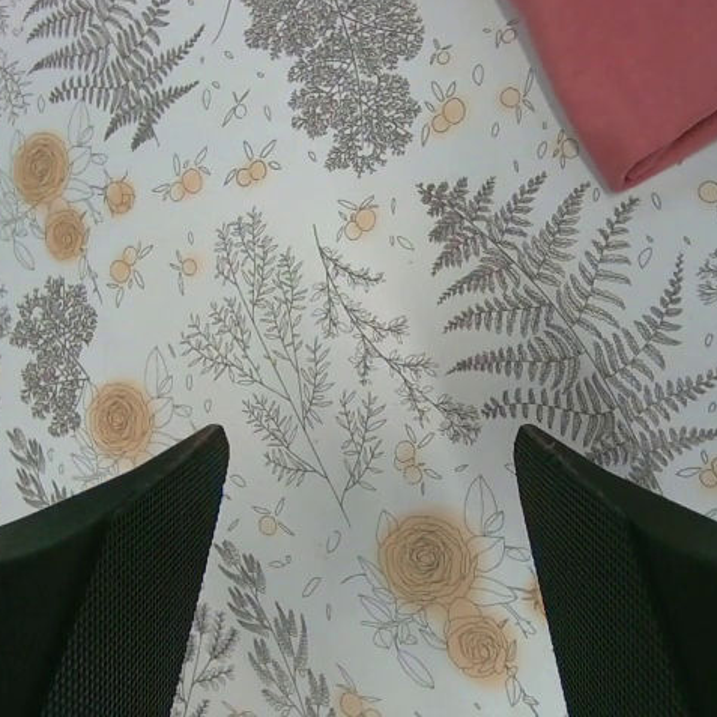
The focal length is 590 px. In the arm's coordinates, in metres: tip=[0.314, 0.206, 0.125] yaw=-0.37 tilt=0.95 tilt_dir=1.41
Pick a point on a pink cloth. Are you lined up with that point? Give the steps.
Pink cloth: pixel (656, 74)
Spot straight below the gripper: (444, 418)
Offset right in the image ≈ 0.082 m
Offset up in the image ≈ 0.127 m
Image right, in the arm's axes = (cos(yaw), sin(yaw)) = (cos(-0.37), sin(-0.37)) = (0.932, -0.362)
Image up, in the arm's axes = (-sin(yaw), cos(yaw)) = (0.362, 0.932)
Move = offset right × image right + offset up × image up = 0.082 × (0.932, -0.362) + 0.127 × (0.362, 0.932) = (0.122, 0.089) m
Target = tip + move = (0.314, 0.206) + (0.122, 0.089) = (0.436, 0.295) m
Distance to move = √(0.122² + 0.089²) = 0.151 m
Lined up (within 0.02 m)? 0.151 ≥ 0.02, so no
